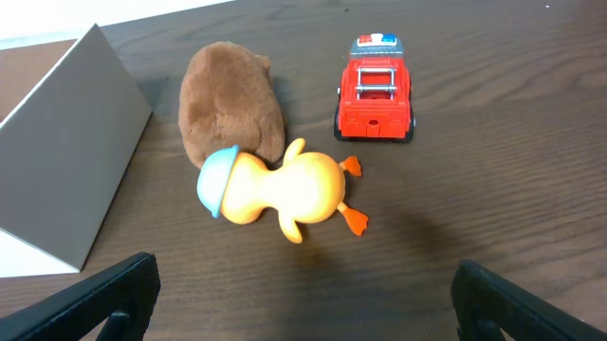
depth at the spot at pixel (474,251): 0.196 metres.
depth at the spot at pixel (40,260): 0.207 metres.
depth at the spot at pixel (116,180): 0.271 metres.
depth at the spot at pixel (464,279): 0.088 metres.
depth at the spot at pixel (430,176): 0.237 metres.
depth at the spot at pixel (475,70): 0.310 metres.
